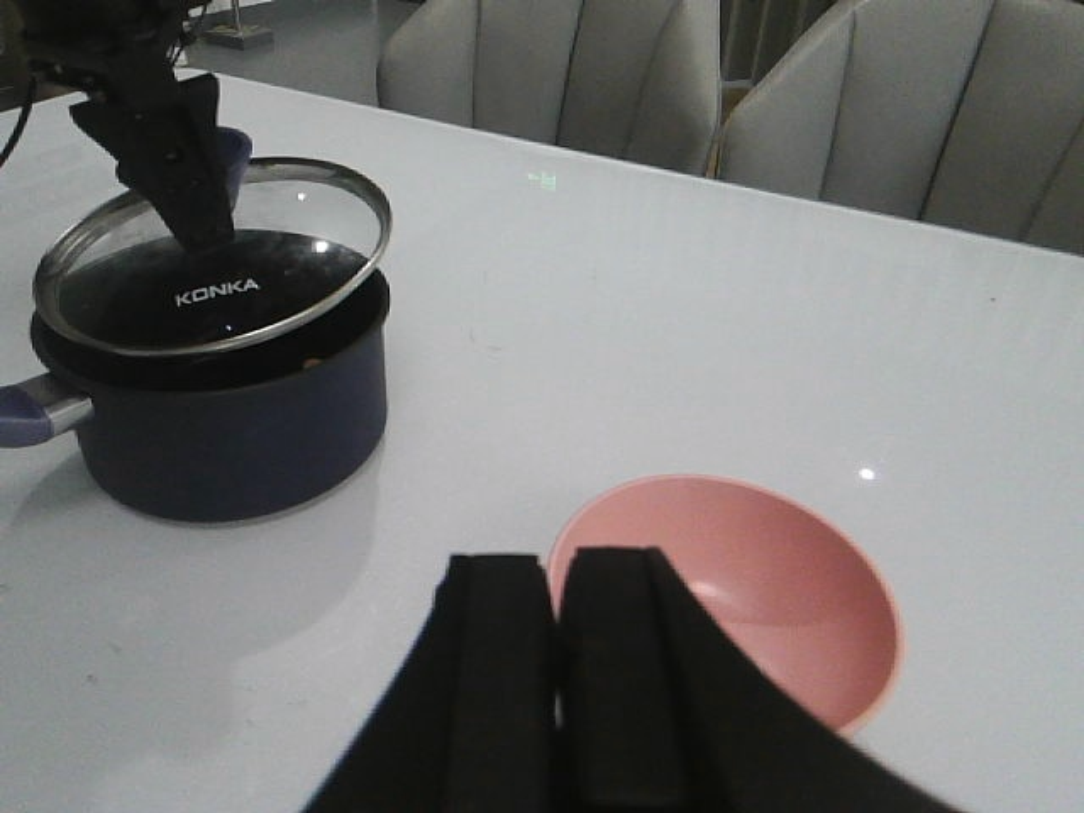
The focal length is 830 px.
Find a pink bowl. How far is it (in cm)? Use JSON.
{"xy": [781, 580], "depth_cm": 36.9}
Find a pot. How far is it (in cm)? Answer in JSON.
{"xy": [221, 398], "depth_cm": 36.7}
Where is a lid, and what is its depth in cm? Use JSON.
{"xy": [288, 280], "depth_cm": 41.5}
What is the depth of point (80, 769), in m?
0.310
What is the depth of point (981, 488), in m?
0.477
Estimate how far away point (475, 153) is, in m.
0.886
